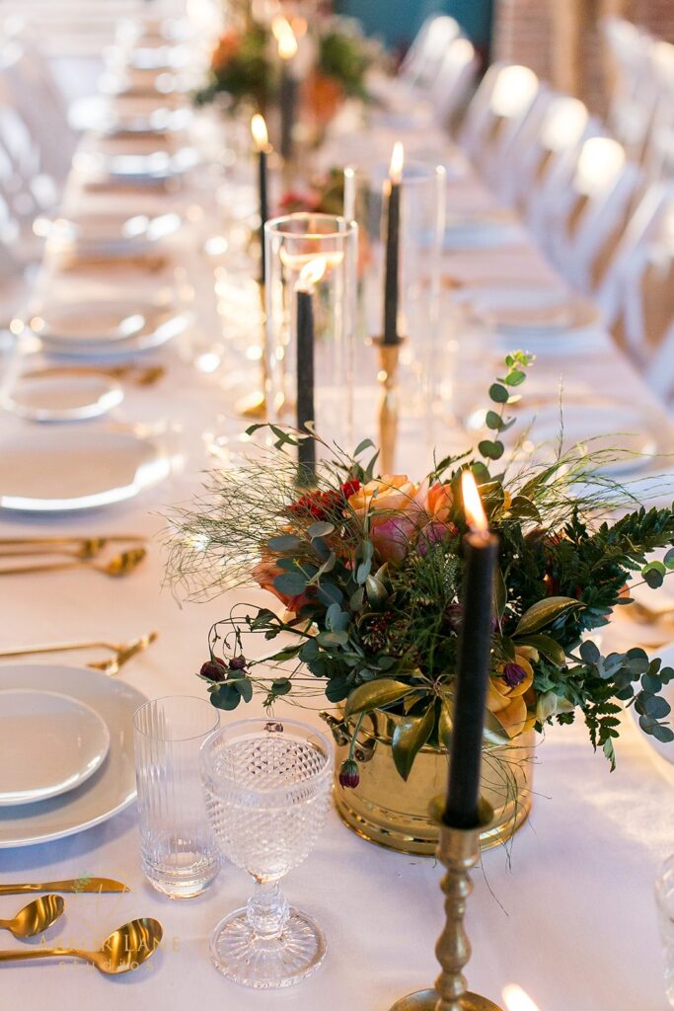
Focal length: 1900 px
point-to-point distance the stacked white plate at pixel x=106, y=328–the white dinner plate at pixel x=528, y=308 (feet)	2.2
the gold footed bowl depth estimate (feet)	5.0
the white dinner plate at pixel x=528, y=308 distance to camera (feet)	9.9
depth at the surface at x=68, y=332 (feet)	9.0
depth to the surface at x=366, y=362 (feet)	8.9
nearer the camera, the surface at x=166, y=756 or the stacked white plate at pixel x=106, y=328	surface at x=166, y=756
the surface at x=463, y=777 camera distance (feet)	4.1
estimated 3D distance, the surface at x=68, y=332 to the gold footed bowl at pixel x=426, y=781 (feet)	4.6
